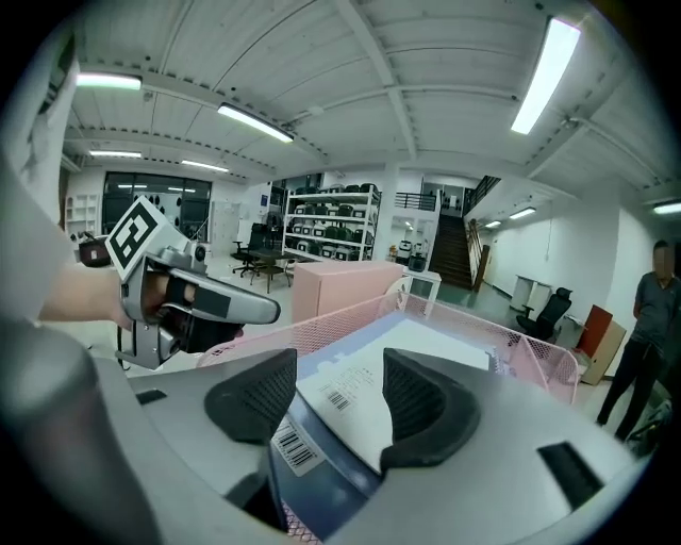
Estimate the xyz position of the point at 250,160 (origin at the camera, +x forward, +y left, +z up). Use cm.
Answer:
(349.1, 235.8, 294.1)

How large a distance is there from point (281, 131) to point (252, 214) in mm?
4388

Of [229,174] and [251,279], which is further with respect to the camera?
[229,174]

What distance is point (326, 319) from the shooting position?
18.1 cm

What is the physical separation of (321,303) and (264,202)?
6798 mm

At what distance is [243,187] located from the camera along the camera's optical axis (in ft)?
16.162

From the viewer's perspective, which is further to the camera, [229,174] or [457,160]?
[229,174]

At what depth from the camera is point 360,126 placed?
6.522ft

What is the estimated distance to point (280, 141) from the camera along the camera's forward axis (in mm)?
2569

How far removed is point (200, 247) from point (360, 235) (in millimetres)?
2683

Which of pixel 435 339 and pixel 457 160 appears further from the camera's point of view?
pixel 457 160

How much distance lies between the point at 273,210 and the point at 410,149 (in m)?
5.559

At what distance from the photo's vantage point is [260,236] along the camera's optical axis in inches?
153.44

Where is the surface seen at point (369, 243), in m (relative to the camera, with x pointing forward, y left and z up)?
(2.780, -0.546, 0.473)

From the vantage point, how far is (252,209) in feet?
17.737

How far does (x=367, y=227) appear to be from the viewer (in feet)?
8.769

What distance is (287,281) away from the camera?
3514 mm

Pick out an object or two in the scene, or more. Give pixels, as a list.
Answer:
- notebook (362,399)
